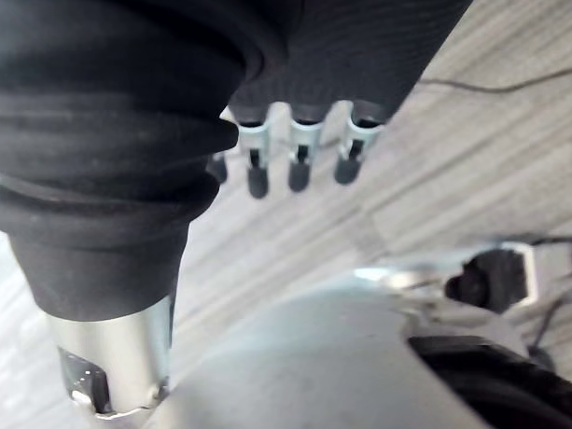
Query: Guess how far point (297,360) is from the lens. Report lengths in cm.
Result: 16.0 cm
Query: Guess how far point (538,369) is from the lens. Report lengths in cm.
Result: 15.6 cm
Query: Guess how far point (101,297) is from the lens. Report lengths in cm.
Result: 11.9 cm
Query: Guess how far point (189,384) is from the lens. Report lengths in cm.
Result: 16.7 cm
